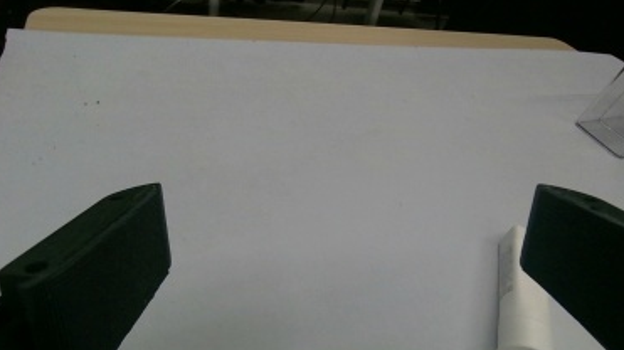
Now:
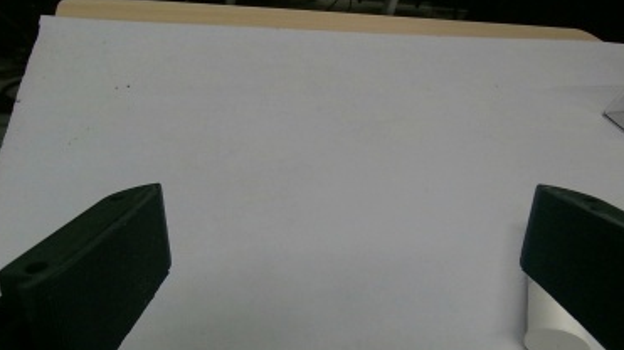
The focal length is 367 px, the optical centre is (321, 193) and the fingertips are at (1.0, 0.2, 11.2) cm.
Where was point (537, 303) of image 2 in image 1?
[507, 319]
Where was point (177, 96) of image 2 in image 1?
[150, 112]
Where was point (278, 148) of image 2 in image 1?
[255, 161]
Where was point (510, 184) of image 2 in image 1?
[487, 194]
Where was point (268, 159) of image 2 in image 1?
[244, 172]
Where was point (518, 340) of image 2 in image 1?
out of view
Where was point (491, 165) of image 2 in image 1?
[469, 176]
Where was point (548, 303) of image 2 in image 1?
[518, 319]
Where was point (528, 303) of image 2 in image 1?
[499, 319]
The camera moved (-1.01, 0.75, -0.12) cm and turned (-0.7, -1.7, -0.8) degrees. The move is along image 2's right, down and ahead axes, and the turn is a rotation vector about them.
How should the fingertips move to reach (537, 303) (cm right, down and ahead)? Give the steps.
In image 1: (507, 319)
Lens distortion: small
Corrected for the turn = (507, 319) rotated by (0.7, 1.7, 0.8) degrees = (518, 319)
Parallax in x = 518 - 537 = -19 px
Pixels from centre = 518 - 321 = 197 px
Depth = (focal length * move right - pixels from centre * move ahead) / parallax = (367 * (-1.01) - 197 * (-0.12)) / (-19) = (-370.67 - (-23.64)) / (-19) = -347.03 / (-19) = 18.3 cm
Right of the camera = (x - centre x) * depth / focal length = (537 - 321) * 18.3 / 367 = 10.8 cm
Down from the camera = (y - centre y) * depth / focal length = (303 - 193) * 18.3 / 367 = 5.5 cm
Offset = (right, down, depth) - fingertips = (10.8, 5.5, 18.3) - (1.0, 0.2, 11.2) = (9.8, 5.3, 7.1) cm
Between the fingers? no
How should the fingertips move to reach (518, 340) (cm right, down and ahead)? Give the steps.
In image 1: out of view, so can't triangulate
Estimated depth ~ 19.0 cm
Right of the camera = (x - centre x) * depth / focal length = (518 - 321) * 19.0 / 367 = 10.2 cm
Down from the camera = (y - centre y) * depth / focal length = (340 - 193) * 19.0 / 367 = 7.6 cm
Offset = (right, down, depth) - fingertips = (10.2, 7.6, 19.0) - (1.0, 0.2, 11.2) = (9.2, 7.4, 7.8) cm
Between the fingers? no
